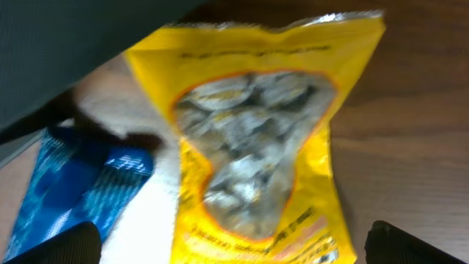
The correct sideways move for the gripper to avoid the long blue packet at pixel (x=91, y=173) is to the right.
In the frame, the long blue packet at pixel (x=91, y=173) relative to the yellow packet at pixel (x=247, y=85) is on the left.
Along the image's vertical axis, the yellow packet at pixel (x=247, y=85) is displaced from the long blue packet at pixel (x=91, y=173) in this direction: up.
